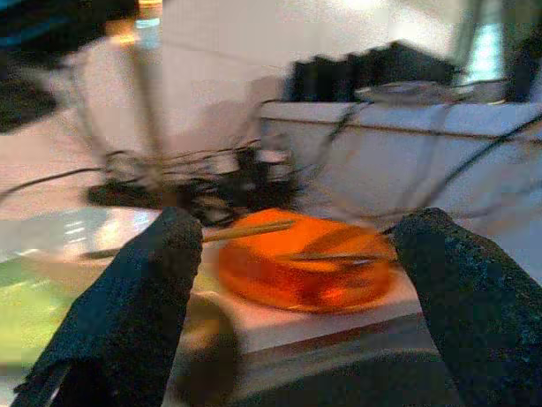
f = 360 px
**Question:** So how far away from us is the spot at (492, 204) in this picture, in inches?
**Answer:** 16 inches.

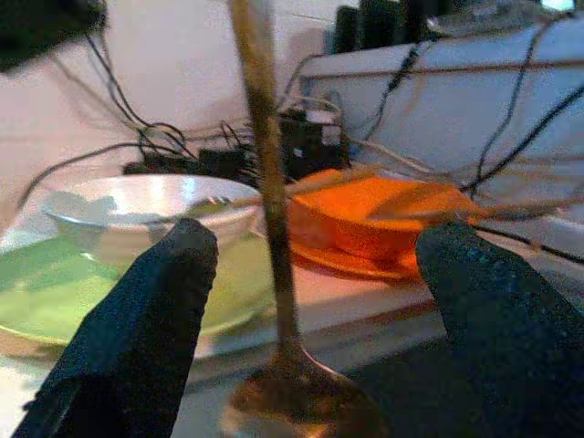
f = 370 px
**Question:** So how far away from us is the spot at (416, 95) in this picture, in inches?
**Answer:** 23 inches.

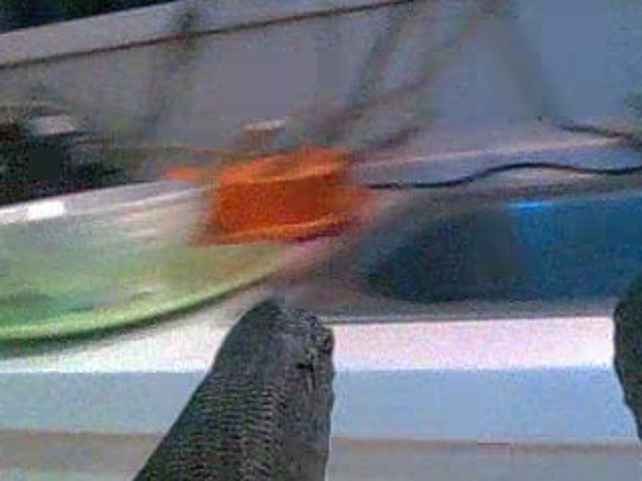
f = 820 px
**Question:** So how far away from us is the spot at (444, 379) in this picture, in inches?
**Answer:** 13 inches.

